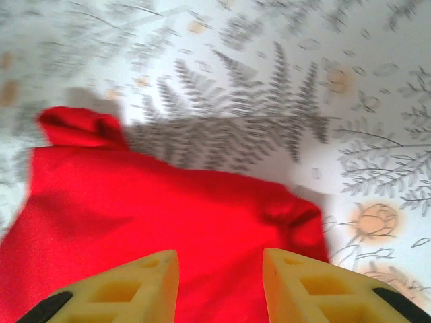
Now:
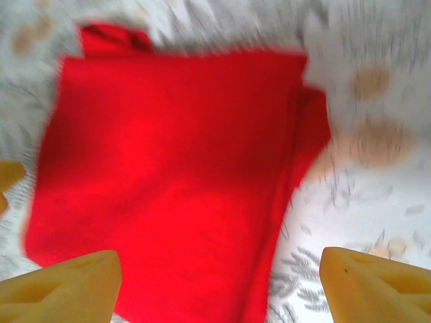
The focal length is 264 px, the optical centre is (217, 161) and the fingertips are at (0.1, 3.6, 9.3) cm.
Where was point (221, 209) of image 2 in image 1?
out of view
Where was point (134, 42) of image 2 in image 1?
[101, 129]
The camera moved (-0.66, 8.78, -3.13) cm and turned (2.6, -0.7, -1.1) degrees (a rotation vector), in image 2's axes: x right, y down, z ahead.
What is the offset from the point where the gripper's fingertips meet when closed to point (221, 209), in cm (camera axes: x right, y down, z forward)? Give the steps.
Same point in image 1: out of view, so can't triangulate
Estimated depth ≈ 17.3 cm
Right of the camera = (x - centre x) · depth / focal length = (221 - 217) · 17.3 / 264 = 0.3 cm
Down from the camera = (y - centre y) · depth / focal length = (209 - 161) · 17.3 / 264 = 3.1 cm
From the fingertips = (right, down, depth) - fingertips = (0.3, 3.1, 17.3) - (0.1, 3.6, 9.3) = (0.2, -0.5, 8.0) cm
If I closed now, would that point be between the fingertips? no
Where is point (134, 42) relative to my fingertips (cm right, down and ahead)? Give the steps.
Same point in image 1: (101, 129)
Lens distortion: small
With the camera's turn undone = (101, 129) rotated by (-2.6, 0.7, 1.1) degrees = (106, 139)
Parallax in y = 139 - 42 = 97 px
Pixels from centre = 139 - 161 = -22 px
Depth = (focal length · move down - pixels from centre · move ahead) / parallax = (264 · 8.78 - (-22) · (-3.13)) / 97 = (2317.92 - 68.86) / 97 = 2249.06 / 97 = 23.2 cm
Right of the camera = (x - centre x) · depth / focal length = (134 - 217) · 23.2 / 264 = -7.3 cm
Down from the camera = (y - centre y) · depth / focal length = (42 - 161) · 23.2 / 264 = -10.5 cm
From the fingertips = (right, down, depth) - fingertips = (-7.3, -10.5, 23.2) - (0.1, 3.6, 9.3) = (-7.4, -14.1, 13.9) cm
If I closed now, would that point be between the fingertips? no
